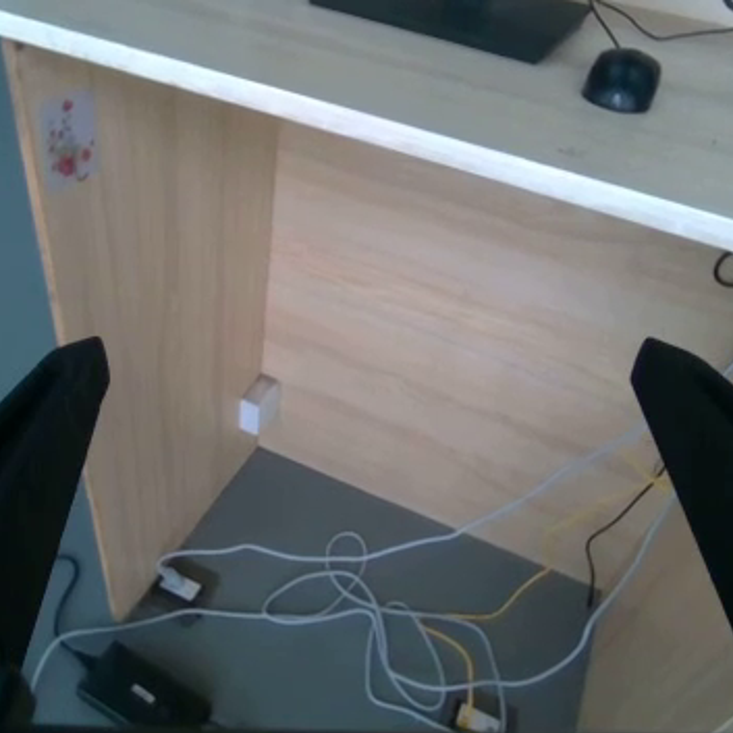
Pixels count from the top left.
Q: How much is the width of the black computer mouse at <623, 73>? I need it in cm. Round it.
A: 5 cm
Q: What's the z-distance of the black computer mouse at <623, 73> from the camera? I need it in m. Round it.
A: 0.47 m
